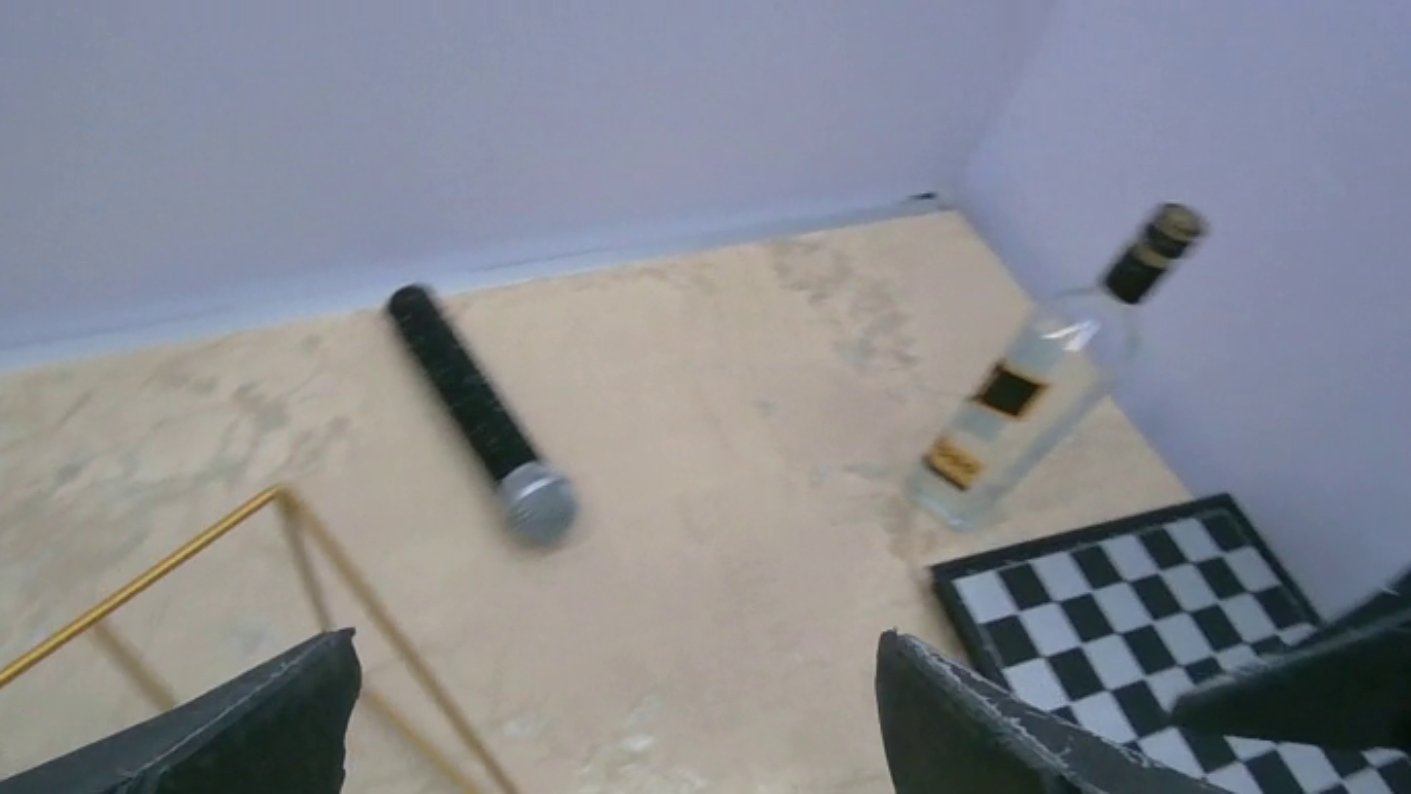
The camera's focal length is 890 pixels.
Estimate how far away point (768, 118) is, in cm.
76.2
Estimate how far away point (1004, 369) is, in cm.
57.2
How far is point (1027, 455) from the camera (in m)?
0.612
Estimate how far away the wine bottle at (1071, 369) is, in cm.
57.2
